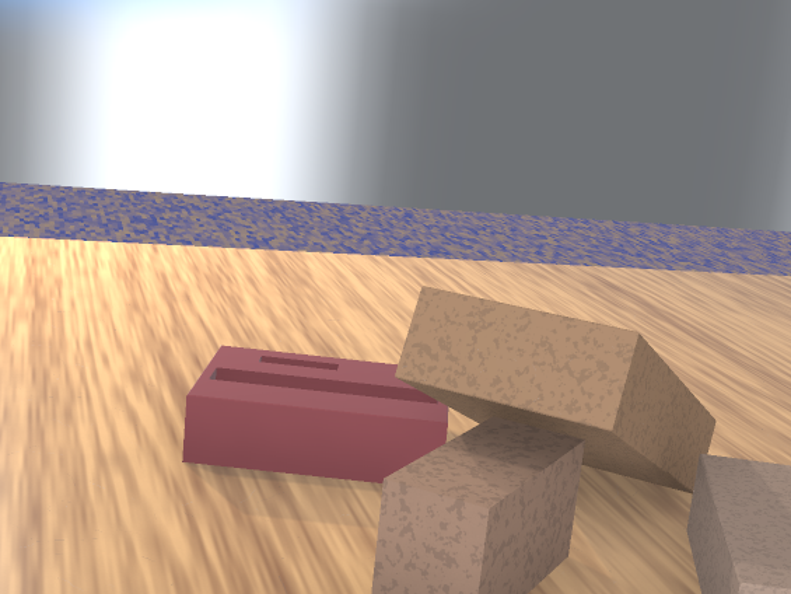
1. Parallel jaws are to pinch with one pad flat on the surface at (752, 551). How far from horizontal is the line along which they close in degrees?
90
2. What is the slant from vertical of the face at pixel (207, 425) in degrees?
0
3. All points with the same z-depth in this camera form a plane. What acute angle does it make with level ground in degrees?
77
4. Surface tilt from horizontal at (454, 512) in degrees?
90
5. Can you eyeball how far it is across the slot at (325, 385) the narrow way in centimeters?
2
